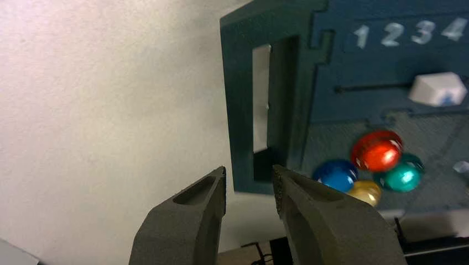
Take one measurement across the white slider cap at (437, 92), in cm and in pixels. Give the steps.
Actual size ≈ 1.8 cm
Edges: (436, 73), (438, 107)
Size in pixels = √((438 - 436)² + (107 - 73)²) = 34 px
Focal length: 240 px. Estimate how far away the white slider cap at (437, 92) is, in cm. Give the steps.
Distance from the camera = focal length · actual size / size in pixels = 240 · 1.8 / 34 = 12.7 cm
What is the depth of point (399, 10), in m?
0.108
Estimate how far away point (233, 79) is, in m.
0.125
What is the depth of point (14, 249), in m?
0.363
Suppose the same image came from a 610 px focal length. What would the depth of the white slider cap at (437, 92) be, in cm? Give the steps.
Distance from the camera = focal length · actual size / size in pixels = 610 · 1.8 / 34 = 32.3 cm
